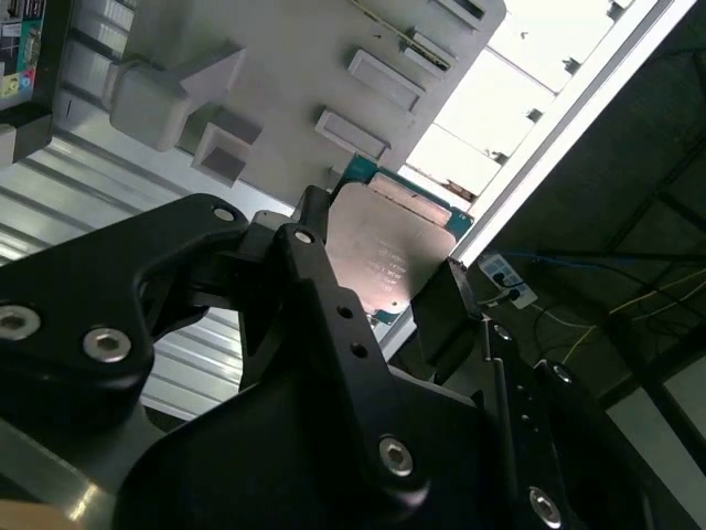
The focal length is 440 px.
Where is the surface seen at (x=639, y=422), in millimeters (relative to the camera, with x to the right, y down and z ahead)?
(1032, 575, 1548)

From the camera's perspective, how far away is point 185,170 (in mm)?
363

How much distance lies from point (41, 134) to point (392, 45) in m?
0.266

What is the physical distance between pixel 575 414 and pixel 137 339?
9.6 centimetres

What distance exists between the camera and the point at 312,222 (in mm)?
125

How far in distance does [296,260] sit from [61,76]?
321 millimetres

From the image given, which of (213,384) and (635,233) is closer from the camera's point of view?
(213,384)

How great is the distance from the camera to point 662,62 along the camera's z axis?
104.9 cm

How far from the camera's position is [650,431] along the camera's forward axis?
150.0 cm

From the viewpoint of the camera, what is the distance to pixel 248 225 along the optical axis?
111 mm

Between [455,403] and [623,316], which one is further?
[623,316]

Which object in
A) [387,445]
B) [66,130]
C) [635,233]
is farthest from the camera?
[635,233]

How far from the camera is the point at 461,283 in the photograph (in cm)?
14.2

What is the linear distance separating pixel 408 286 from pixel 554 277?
1.341 meters

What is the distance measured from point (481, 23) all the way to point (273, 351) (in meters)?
0.265

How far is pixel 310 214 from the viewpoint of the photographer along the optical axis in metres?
0.129

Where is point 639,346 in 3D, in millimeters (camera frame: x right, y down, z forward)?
(996, 292, 1496)

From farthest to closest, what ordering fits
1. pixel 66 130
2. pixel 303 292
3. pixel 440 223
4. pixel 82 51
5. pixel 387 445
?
1. pixel 66 130
2. pixel 82 51
3. pixel 440 223
4. pixel 303 292
5. pixel 387 445

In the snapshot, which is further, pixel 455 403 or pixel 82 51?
pixel 82 51

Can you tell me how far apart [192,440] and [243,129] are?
291 millimetres

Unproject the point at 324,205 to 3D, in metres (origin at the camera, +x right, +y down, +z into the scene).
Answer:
(-0.008, -0.018, 0.138)

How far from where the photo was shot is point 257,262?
10.6cm

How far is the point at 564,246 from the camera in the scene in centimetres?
132.0
